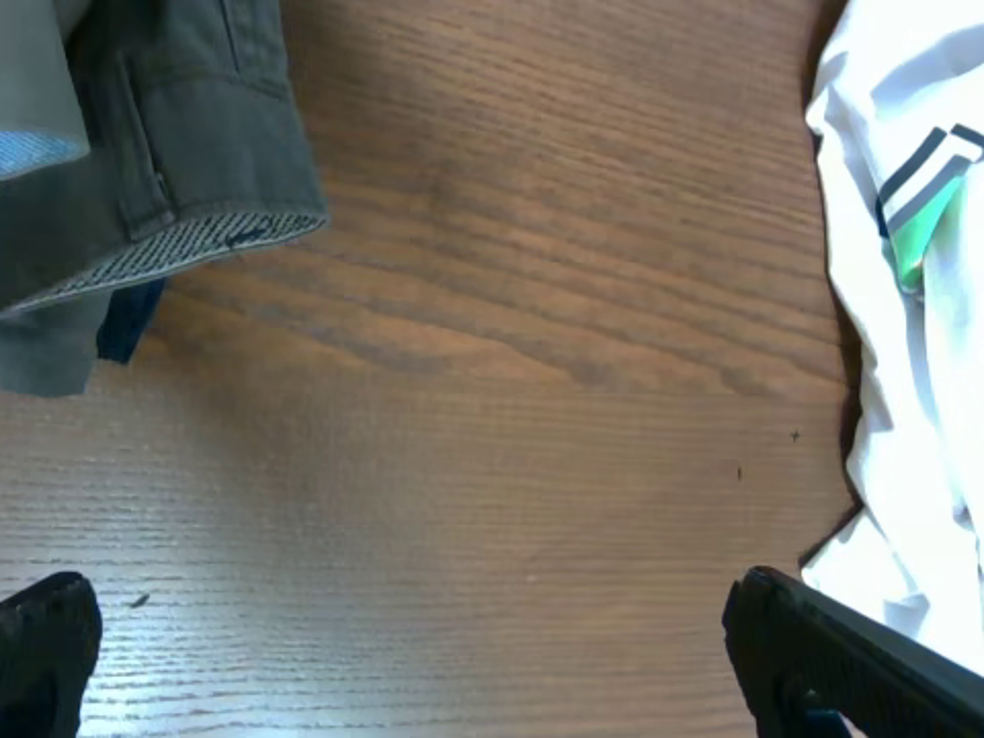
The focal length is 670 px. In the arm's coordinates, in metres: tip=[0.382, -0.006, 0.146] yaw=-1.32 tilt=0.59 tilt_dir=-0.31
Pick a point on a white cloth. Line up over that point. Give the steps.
White cloth: at (946, 562)
Going straight down, the gripper lands at: (265, 474)
Error right in the image ≈ 0.336 m
Error up in the image ≈ -0.052 m
Image right, in the arm's axes = (cos(yaw), sin(yaw)) = (cos(-1.32), sin(-1.32)) = (0.248, -0.969)
Image up, in the arm's axes = (-sin(yaw), cos(yaw)) = (0.969, 0.248)
Move = error right × image right + error up × image up = 0.336 × (0.248, -0.969) + (-0.052) × (0.969, 0.248) = (0.033, -0.338) m
Goal = tip + move = (0.382, -0.006) + (0.033, -0.338) = (0.415, -0.344) m
Length of the move = √(0.033² + (-0.338)²) = 0.340 m
Already lined up (within 0.02 m)? 0.340 ≥ 0.02, so no
